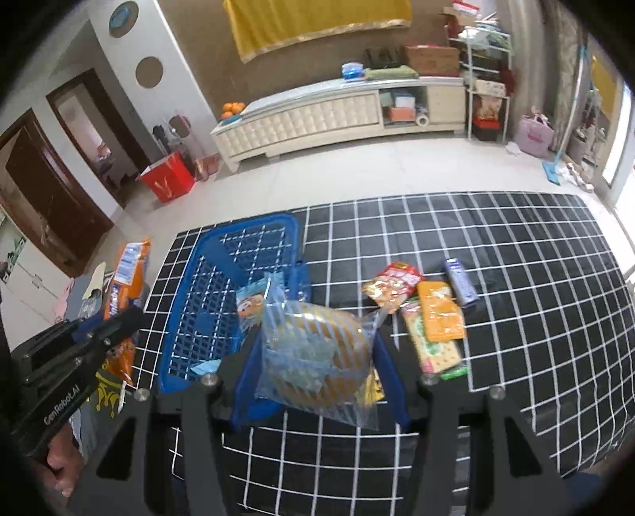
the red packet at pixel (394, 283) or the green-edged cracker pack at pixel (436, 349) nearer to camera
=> green-edged cracker pack
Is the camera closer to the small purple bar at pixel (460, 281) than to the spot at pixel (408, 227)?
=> yes
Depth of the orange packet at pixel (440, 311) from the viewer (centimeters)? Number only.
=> 30.2
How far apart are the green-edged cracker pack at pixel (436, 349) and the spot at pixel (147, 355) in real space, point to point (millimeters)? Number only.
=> 544
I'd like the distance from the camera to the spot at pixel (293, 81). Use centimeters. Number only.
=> 135.1
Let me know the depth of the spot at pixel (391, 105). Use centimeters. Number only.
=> 122.9
